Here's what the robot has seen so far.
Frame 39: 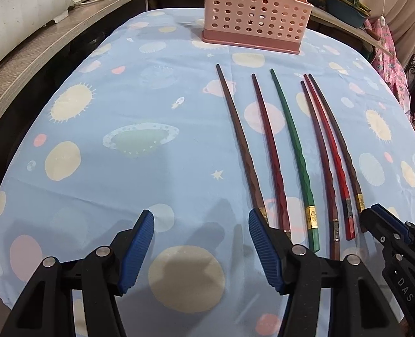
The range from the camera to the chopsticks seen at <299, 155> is 180 mm.
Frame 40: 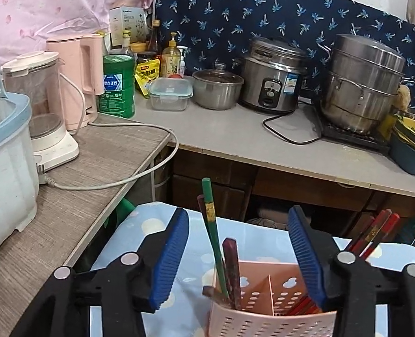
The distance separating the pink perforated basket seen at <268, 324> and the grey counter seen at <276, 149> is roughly 528 mm.
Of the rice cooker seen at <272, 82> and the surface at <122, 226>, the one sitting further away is the rice cooker seen at <272, 82>.
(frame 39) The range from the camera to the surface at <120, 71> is 234 mm.
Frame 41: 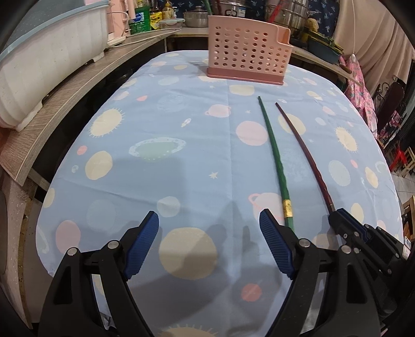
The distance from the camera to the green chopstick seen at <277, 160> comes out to 188 mm.
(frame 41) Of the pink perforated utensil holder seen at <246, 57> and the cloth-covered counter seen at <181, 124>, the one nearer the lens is the cloth-covered counter.
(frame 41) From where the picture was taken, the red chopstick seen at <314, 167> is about 186 mm away.
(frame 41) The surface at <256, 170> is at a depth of 182 mm.
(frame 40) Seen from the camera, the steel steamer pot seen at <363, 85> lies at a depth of 615 mm.
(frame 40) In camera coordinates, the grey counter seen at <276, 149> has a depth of 665 mm.
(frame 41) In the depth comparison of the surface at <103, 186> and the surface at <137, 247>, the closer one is the surface at <137, 247>.
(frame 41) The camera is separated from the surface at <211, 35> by 234 mm.
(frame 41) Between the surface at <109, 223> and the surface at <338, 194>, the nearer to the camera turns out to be the surface at <109, 223>.
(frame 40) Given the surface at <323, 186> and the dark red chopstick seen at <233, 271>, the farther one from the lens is the surface at <323, 186>.
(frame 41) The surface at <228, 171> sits 181 mm from the camera.
